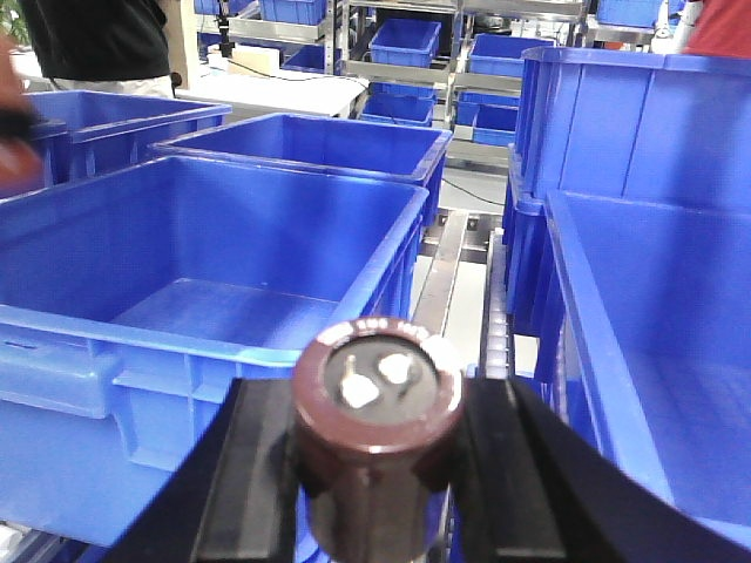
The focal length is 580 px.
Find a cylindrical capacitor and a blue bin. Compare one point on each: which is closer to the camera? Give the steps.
Cylindrical capacitor: at (377, 384), depth ≈ 9.6 cm
Blue bin: at (160, 280), depth ≈ 69.7 cm
Depths: 9.6 < 69.7
Closer to the camera: cylindrical capacitor
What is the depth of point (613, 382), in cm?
28.0
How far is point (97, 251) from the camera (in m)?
0.58
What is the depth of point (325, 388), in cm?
9.5
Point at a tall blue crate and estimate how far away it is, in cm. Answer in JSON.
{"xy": [381, 151], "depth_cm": 109.4}
